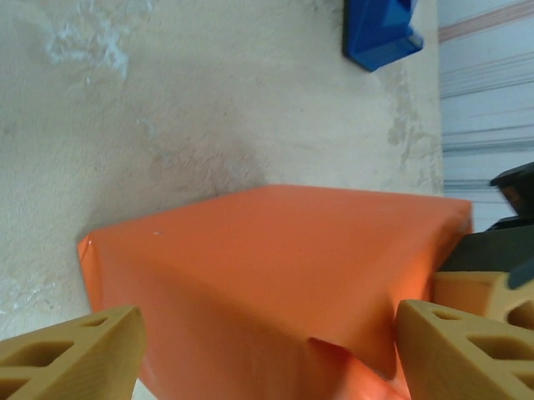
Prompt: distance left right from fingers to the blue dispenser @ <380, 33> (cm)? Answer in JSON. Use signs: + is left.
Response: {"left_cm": -11.6}

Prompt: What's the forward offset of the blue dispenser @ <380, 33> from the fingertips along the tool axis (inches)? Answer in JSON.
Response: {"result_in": 11.7}

